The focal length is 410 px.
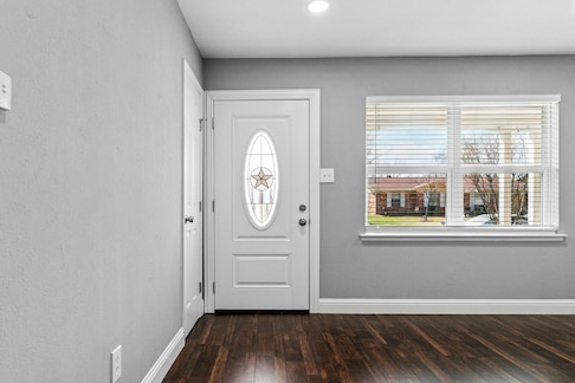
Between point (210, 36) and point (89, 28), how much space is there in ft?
6.87

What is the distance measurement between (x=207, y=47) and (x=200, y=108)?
0.53m

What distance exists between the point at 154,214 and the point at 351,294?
7.65 feet

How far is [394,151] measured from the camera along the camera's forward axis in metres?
4.07

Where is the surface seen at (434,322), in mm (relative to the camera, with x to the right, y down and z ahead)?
(1279, 1146, 3671)

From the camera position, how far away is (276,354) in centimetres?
275

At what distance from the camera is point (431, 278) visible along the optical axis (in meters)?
3.99

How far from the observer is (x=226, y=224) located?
3900mm

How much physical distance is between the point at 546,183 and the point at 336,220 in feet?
6.63

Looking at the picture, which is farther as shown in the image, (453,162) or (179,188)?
(453,162)

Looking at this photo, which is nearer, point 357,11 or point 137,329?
point 137,329

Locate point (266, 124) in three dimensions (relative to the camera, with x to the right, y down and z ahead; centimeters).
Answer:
(-20, -63, 395)

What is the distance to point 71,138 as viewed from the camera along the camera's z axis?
4.25 feet

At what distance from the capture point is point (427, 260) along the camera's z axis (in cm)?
399

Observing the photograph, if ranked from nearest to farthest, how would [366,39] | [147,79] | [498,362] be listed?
1. [147,79]
2. [498,362]
3. [366,39]

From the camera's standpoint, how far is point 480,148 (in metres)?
4.11

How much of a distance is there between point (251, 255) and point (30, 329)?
115 inches

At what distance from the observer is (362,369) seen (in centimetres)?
252

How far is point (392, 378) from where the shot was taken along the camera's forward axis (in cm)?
239

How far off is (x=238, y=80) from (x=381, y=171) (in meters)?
1.62

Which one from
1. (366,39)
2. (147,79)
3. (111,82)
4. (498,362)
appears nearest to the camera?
(111,82)

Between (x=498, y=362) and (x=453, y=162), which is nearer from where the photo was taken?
(x=498, y=362)

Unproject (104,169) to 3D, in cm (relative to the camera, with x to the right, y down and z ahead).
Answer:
(-71, -8, 156)
